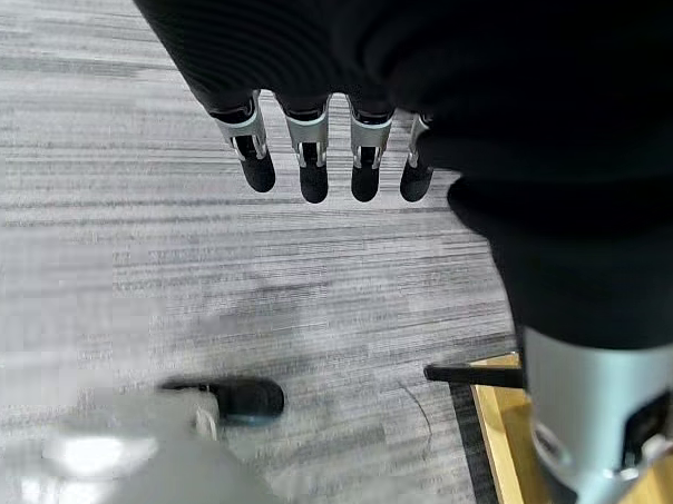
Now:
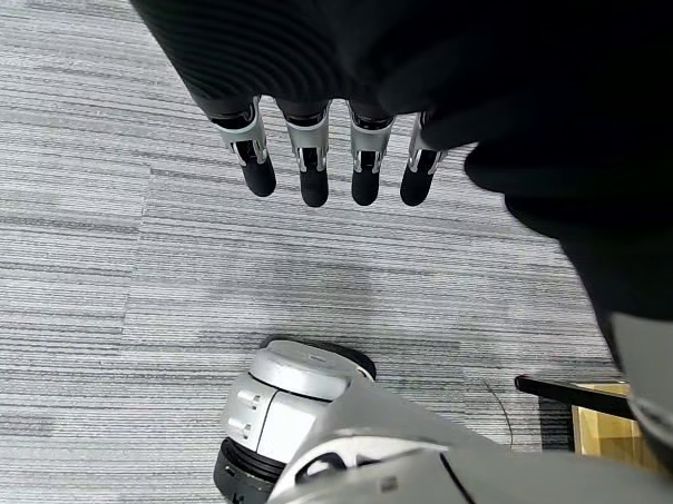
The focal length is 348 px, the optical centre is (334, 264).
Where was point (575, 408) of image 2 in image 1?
[473, 387]
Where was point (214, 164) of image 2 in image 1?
[75, 208]
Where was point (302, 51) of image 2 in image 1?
on the gripper
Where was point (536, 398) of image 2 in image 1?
[446, 384]
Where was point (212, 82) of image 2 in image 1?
on the gripper
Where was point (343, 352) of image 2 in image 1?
[245, 381]
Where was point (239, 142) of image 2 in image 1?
on the gripper
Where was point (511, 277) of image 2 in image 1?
[406, 273]
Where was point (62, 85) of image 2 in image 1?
out of view
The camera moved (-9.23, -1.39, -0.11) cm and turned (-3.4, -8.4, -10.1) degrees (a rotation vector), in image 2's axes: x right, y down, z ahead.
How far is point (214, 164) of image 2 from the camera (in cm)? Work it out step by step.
Same point in image 1: (75, 208)
Lens distortion: small
Corrected for the turn = (75, 208) rotated by (3.4, 8.4, 10.1) degrees = (158, 155)
Shift in x = 158 − 214 = -56 px
Pixels from centre = 158 − 334 = -176 px
Depth = (focal length × move right − pixels from centre × move ahead) / shift = (348 × (-9.23) − (-176) × (-0.11)) / (-56) = (-3212.04 − 19.36) / (-56) = -3231.4 / (-56) = 57.7 cm
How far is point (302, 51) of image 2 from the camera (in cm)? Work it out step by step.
Same point in image 1: it moves with the camera, so can't triangulate
Depth ≈ 7.3 cm
